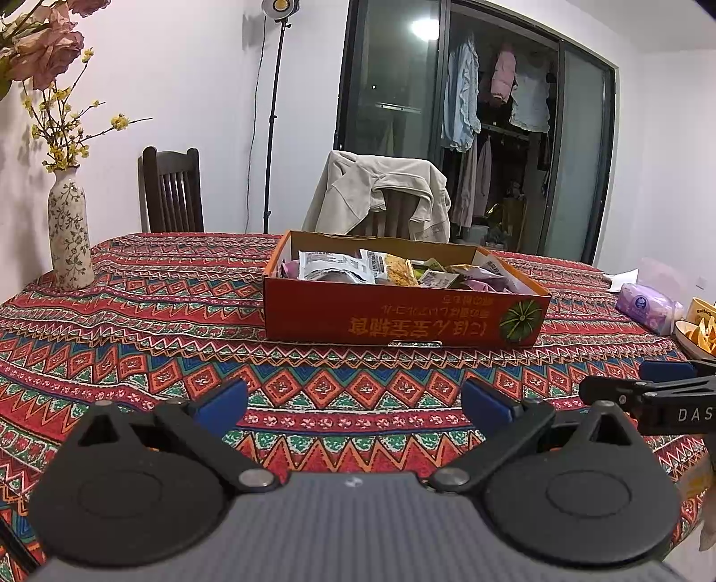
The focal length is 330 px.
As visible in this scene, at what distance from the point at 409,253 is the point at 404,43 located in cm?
205.8

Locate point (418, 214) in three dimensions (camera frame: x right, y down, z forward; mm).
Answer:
(253, -340, 1315)

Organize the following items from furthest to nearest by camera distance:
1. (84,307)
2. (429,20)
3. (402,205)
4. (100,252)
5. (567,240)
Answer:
(567,240) > (429,20) > (402,205) > (100,252) > (84,307)

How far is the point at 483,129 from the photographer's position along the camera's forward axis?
2.948 m

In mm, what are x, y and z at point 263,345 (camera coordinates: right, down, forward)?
(-94, 48, 334)

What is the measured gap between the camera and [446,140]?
2.544m

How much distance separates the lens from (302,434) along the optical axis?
0.228 meters

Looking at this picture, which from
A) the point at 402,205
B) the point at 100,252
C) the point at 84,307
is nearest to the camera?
the point at 84,307

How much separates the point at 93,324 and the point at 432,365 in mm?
399

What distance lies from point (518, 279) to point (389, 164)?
99.8 centimetres

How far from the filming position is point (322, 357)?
0.325 meters

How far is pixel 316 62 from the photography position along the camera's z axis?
5.372 ft

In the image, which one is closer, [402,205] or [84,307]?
[84,307]

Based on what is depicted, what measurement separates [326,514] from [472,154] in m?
3.470

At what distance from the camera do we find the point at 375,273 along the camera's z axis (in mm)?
369

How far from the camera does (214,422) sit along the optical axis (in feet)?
0.332

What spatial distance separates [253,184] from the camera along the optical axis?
1790 millimetres

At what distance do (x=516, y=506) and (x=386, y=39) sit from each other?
8.065ft

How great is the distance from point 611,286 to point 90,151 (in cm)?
132.1

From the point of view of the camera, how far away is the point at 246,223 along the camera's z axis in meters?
1.862

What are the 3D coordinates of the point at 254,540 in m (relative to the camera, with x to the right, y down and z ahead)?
(-0.016, 0.038, 0.041)

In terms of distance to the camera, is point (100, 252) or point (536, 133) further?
point (536, 133)

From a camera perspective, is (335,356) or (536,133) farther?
(536,133)
